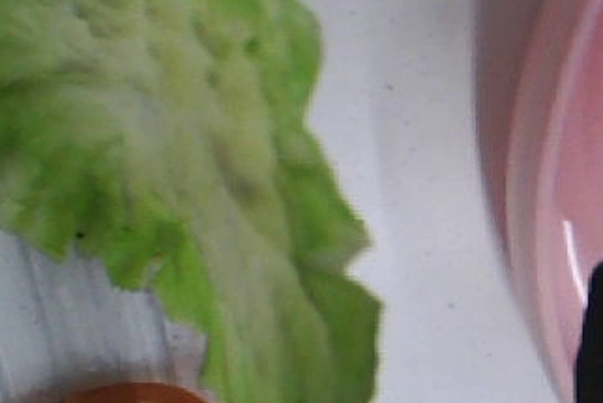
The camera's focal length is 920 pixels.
Q1. If I push the pink plate located at x=558, y=225 from its right side, will it move away from the centre or toward the centre of the photo?
A1. toward the centre

Q2. Suppose someone pokes the lettuce located at x=135, y=167 so it slides left in the picture; does it go away from the centre or toward the centre of the frame?
A2. away from the centre

Q3. Pushed sideways the long way to the frame's border, which border does the pink plate located at x=558, y=225 hit, right or left?
A3. left

